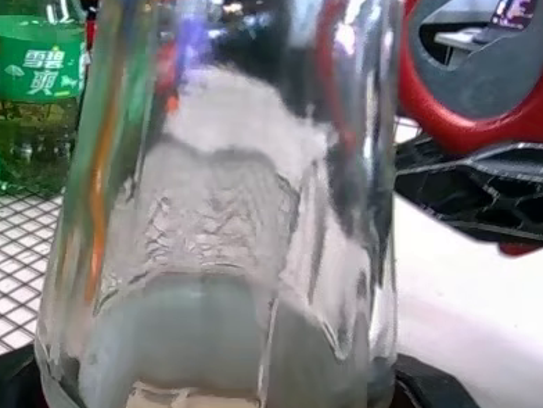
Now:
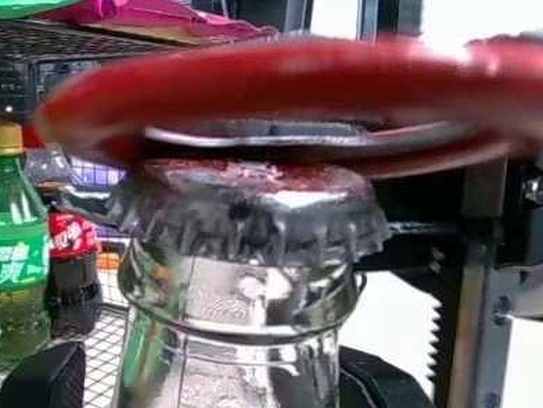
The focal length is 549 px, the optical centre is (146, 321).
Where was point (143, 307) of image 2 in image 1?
out of view
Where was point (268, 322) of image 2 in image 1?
out of view
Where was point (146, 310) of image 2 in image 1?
out of view
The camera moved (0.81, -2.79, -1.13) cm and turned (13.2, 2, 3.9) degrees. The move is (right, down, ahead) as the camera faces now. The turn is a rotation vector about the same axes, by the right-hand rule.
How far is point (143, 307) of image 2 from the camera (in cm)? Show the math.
In image 1: out of view, so can't triangulate
Depth ≈ 7.7 cm
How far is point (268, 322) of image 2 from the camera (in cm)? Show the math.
In image 1: out of view, so can't triangulate
Depth ≈ 7.1 cm
